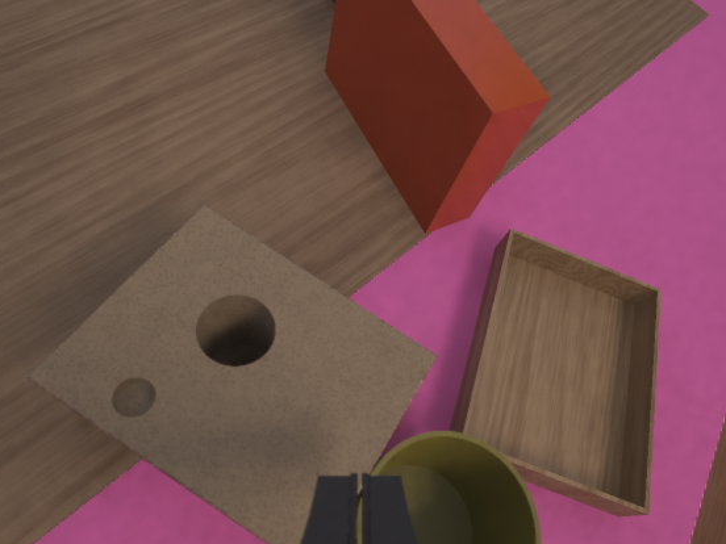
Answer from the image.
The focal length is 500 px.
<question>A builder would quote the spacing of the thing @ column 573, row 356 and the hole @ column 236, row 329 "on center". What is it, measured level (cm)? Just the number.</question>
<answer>13</answer>
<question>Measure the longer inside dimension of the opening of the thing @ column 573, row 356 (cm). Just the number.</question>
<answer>9</answer>
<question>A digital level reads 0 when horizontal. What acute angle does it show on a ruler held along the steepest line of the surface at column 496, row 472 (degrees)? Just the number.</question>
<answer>88</answer>
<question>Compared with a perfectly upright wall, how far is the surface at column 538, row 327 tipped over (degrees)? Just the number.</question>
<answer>90</answer>
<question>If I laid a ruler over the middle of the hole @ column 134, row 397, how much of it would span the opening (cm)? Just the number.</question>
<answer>1</answer>
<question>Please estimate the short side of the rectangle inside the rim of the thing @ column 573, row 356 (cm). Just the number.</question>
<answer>7</answer>
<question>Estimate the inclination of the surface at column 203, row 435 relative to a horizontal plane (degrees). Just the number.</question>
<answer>0</answer>
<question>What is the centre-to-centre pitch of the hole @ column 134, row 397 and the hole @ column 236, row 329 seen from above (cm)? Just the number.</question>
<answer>3</answer>
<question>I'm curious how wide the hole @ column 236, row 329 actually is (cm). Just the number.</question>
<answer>2</answer>
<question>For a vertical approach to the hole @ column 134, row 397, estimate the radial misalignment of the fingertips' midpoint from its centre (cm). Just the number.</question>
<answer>6</answer>
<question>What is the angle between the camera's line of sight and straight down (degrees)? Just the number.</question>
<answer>31</answer>
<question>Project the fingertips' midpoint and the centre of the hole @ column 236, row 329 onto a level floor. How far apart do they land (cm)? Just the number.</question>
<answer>6</answer>
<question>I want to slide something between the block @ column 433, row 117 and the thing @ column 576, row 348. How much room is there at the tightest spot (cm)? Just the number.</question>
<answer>2</answer>
